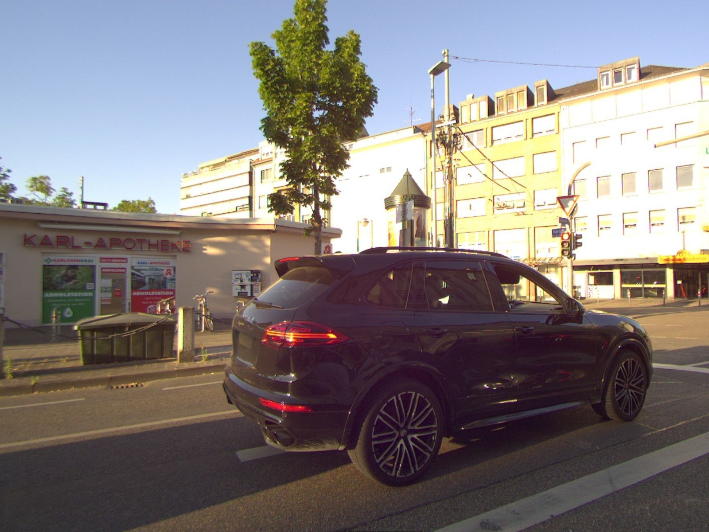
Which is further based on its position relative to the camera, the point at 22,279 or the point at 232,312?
the point at 22,279

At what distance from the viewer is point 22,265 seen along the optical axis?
51.4ft

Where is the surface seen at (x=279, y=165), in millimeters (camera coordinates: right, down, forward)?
(-1719, -2231, 10247)

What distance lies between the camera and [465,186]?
4188 cm

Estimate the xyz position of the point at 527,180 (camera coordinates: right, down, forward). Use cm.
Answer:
(1558, -736, 3817)

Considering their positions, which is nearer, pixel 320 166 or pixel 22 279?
pixel 320 166

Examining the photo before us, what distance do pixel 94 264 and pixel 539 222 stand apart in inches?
1314

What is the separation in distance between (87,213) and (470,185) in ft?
109

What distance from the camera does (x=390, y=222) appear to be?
1554cm

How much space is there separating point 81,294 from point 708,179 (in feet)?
128

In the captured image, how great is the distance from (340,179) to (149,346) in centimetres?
4436

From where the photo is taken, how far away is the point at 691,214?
30.7 metres

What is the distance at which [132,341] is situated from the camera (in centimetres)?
872

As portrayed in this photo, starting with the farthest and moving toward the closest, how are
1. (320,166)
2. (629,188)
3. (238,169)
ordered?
1. (238,169)
2. (629,188)
3. (320,166)

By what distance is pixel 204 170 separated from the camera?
6750 centimetres

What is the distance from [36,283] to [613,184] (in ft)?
122

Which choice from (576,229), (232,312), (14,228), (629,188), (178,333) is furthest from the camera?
(629,188)

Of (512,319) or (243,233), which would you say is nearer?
(512,319)

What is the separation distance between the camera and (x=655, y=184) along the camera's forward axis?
37.6 meters

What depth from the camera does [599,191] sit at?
131ft

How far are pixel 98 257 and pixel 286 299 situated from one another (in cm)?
1636

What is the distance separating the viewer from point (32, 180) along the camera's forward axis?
1434 inches

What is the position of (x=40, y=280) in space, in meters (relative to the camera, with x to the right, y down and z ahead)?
(-10.94, 0.48, 16.02)
